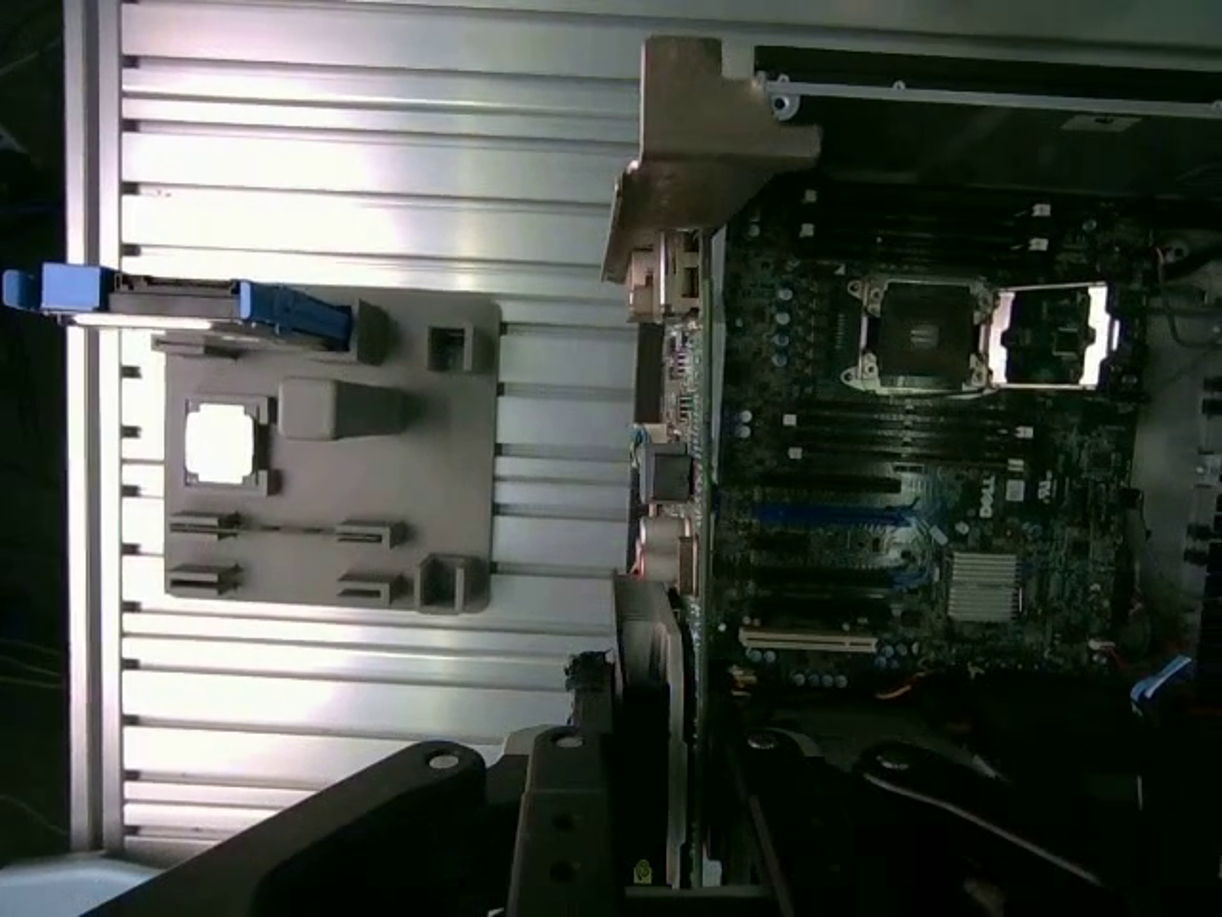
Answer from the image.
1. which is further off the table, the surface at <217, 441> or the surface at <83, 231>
The surface at <217, 441>
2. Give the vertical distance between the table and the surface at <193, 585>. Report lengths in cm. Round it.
3 cm
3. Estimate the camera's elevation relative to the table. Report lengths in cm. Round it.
50 cm
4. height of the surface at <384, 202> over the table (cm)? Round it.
0 cm
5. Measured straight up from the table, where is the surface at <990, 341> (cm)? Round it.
2 cm
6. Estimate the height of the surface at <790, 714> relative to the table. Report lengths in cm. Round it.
5 cm
